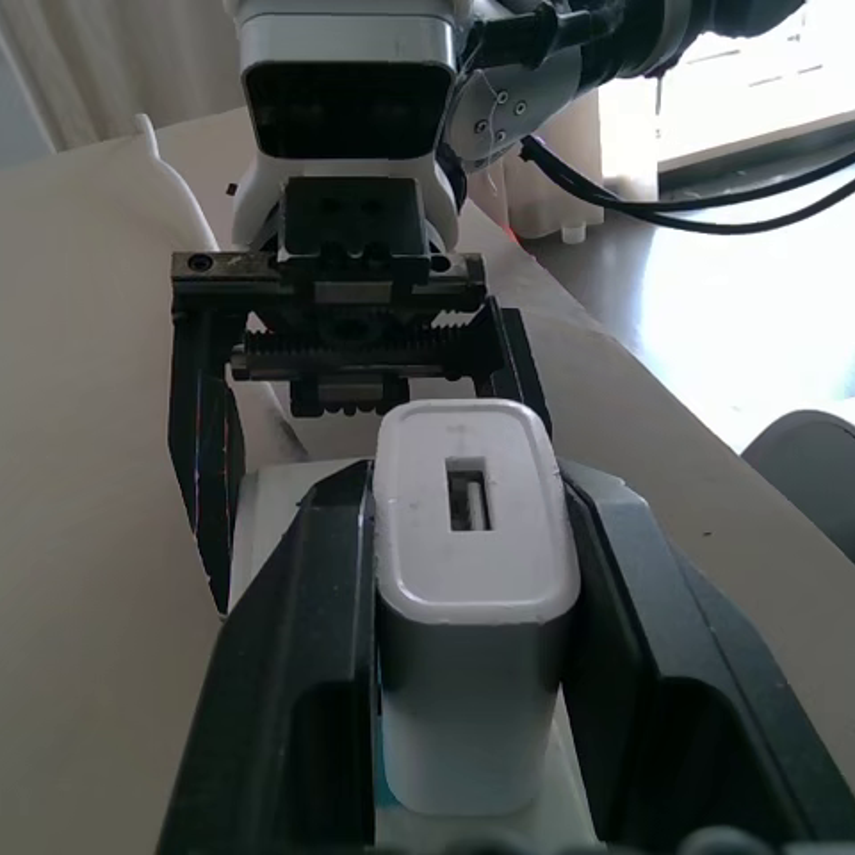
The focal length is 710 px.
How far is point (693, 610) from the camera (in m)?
0.065
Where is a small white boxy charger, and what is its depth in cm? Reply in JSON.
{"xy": [464, 608], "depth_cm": 7.0}
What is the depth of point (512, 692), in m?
0.078
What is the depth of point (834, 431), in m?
0.303
